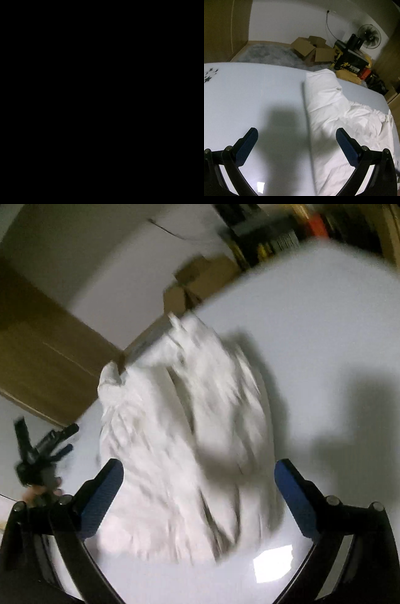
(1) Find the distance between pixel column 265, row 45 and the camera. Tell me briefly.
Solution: 122.9cm from the camera.
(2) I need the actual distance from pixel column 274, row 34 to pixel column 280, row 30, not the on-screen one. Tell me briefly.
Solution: Approximately 12.2cm.
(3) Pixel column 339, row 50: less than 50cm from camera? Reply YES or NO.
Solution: NO
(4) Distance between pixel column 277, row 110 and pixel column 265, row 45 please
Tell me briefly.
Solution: Looks like 141.5cm.
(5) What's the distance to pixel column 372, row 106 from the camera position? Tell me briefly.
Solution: About 37.7cm.
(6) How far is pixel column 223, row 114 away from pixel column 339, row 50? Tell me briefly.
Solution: Around 151.7cm.
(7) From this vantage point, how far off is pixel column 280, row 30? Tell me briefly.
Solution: Estimated at 119.9cm.
